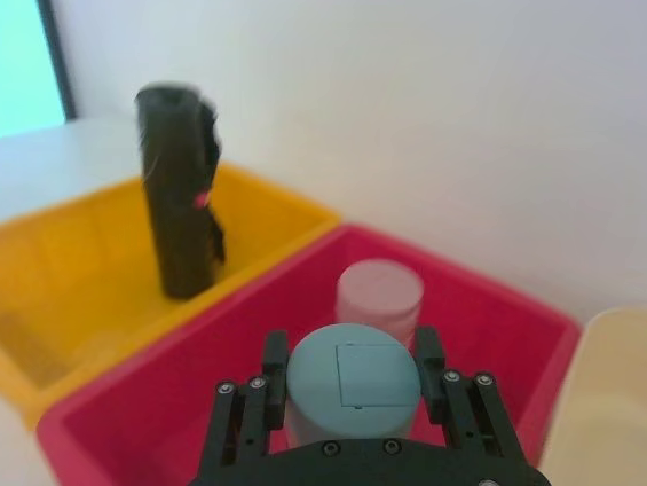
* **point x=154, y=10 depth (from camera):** 55.1 cm
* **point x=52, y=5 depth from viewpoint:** 67.8 cm
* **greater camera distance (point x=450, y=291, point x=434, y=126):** point x=434, y=126
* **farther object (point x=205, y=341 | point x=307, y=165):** point x=307, y=165
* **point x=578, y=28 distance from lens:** 27.6 cm
